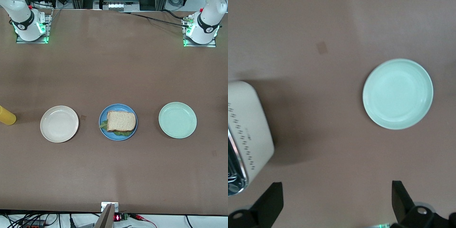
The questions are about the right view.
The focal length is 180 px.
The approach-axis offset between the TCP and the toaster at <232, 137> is 22.1 cm.
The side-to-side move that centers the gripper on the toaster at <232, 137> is 23.8 cm to the left.
